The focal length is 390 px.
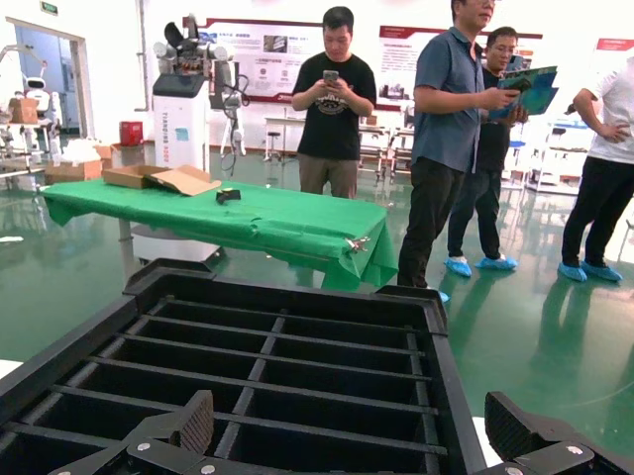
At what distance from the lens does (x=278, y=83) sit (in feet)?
23.542

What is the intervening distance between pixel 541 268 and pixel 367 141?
4.337 metres

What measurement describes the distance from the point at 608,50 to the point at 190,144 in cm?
639.7

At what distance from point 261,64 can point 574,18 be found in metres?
5.041

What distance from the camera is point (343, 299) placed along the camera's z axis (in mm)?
444

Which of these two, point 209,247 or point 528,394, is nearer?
point 528,394

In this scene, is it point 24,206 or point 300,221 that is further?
point 24,206

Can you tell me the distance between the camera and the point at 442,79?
67.61 inches

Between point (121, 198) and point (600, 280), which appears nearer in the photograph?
point (121, 198)

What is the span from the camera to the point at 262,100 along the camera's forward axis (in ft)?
23.969

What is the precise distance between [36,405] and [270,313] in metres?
0.223

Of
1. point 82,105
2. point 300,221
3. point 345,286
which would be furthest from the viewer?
point 82,105

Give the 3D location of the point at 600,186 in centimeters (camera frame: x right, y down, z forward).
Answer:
(183.0, -34.7, 249.4)

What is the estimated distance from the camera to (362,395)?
0.356 meters

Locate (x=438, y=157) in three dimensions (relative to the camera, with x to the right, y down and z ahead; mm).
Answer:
(559, -386, 1820)

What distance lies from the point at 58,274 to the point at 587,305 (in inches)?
130.66

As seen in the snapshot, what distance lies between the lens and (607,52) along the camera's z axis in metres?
5.635

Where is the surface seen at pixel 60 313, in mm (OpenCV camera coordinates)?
(-1293, 368, 1923)

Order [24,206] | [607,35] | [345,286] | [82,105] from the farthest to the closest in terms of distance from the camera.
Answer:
[82,105], [607,35], [24,206], [345,286]

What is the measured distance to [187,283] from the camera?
451 millimetres

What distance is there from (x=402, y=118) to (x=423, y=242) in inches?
223.21

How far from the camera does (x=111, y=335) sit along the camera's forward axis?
0.364 metres

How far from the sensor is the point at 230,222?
116.9 centimetres
